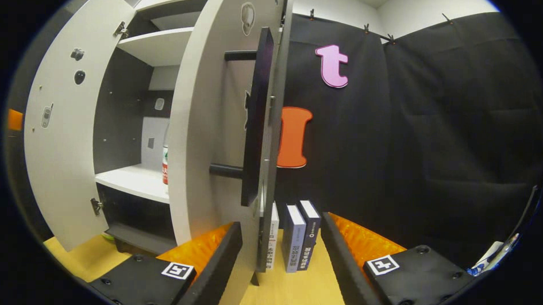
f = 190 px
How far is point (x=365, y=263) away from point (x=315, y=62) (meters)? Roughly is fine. 0.94 meters
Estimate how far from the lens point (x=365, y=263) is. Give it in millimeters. 69 millimeters
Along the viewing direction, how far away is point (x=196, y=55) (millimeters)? 95 millimeters
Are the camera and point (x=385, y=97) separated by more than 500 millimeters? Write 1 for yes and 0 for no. 1
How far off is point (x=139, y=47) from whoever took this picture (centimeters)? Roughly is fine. 34 centimeters
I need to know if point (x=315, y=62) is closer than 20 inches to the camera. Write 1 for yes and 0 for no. 0
